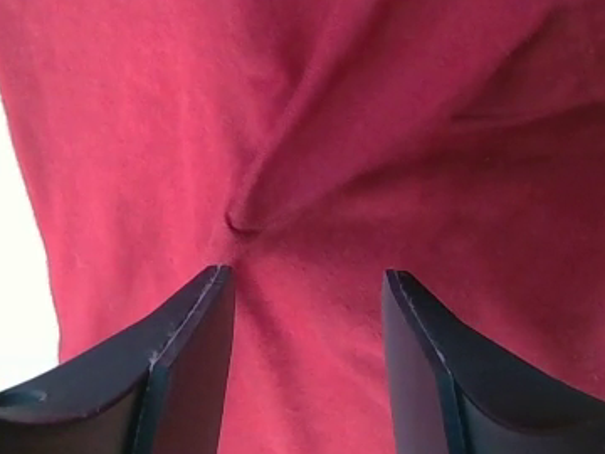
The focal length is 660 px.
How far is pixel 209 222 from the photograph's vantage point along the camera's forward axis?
204 mm

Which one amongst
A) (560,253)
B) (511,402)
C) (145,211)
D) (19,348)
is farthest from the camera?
(19,348)

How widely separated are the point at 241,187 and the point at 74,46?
0.255 feet

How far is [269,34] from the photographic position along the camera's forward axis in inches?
6.33

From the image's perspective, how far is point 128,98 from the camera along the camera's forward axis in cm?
20.8

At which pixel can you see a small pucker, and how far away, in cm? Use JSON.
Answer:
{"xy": [242, 219], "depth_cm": 18.0}

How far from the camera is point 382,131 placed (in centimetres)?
15.0

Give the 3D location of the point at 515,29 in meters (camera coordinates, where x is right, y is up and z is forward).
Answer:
(0.041, 0.038, 0.124)

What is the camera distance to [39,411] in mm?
68

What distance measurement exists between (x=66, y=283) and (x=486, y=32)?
0.206m

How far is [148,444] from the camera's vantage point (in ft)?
0.255

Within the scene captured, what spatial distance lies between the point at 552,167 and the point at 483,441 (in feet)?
0.290

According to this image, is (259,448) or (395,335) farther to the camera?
(259,448)

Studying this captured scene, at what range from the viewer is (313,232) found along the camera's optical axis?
0.174 m

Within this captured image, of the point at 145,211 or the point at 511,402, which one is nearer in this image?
the point at 511,402

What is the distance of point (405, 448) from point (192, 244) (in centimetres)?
11.9

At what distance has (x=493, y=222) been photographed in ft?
0.491

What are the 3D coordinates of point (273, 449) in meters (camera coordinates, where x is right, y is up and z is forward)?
(-0.011, -0.081, 0.241)
